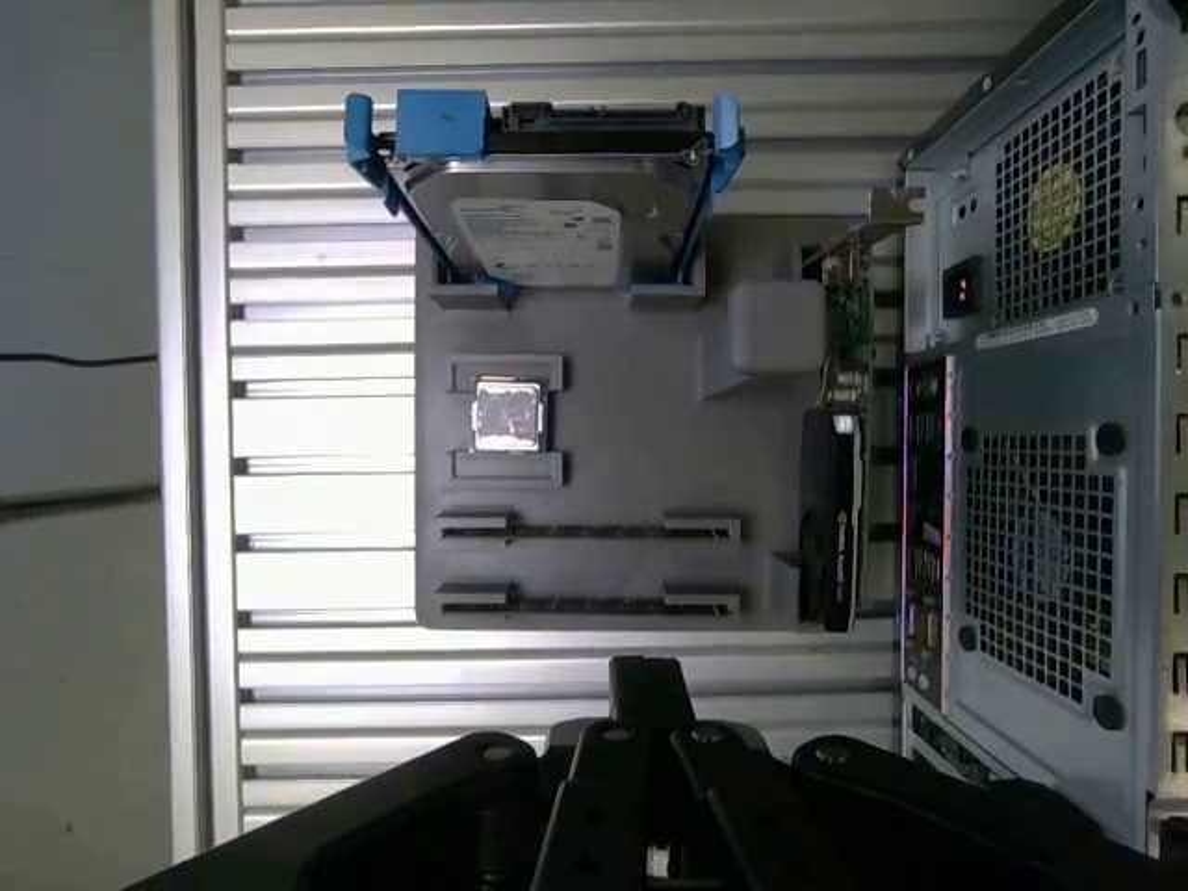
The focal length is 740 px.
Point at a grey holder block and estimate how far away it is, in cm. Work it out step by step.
Position in the image: (476, 468)
Opposite edges: (450, 469), (563, 469)
Apparent size = 563 - 450 = 113 px
Real size ≈ 5.5 cm
Depth = focal length × real size / apparent size = 740 × 5.5 / 113 = 36.0 cm
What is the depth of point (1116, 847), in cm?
8.3
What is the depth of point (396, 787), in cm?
9.5
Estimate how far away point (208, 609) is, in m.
0.373
